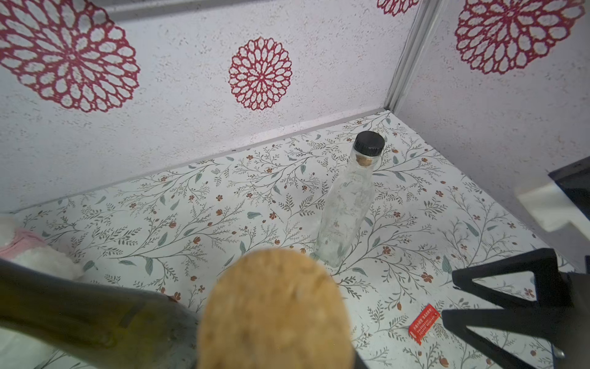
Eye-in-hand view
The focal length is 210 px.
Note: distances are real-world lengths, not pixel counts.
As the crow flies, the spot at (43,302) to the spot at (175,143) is 48.1 centimeters.
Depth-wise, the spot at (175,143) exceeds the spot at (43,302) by 42.7 centimeters.
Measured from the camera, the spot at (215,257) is 42.0 centimeters away.
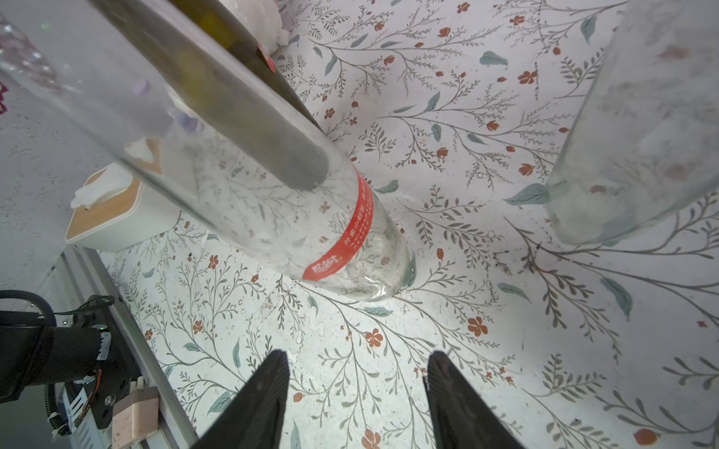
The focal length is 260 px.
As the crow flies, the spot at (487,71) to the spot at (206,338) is 44.2 centimeters.
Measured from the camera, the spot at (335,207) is 12.6 centimeters away.
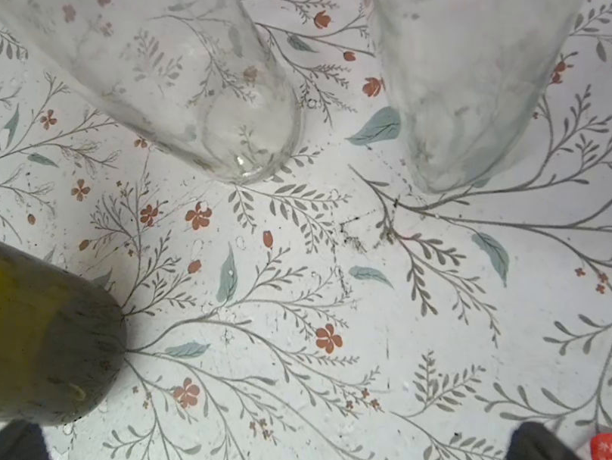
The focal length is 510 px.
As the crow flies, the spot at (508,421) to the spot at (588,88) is 16.5 centimeters.
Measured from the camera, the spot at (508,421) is 26.4 centimeters away.
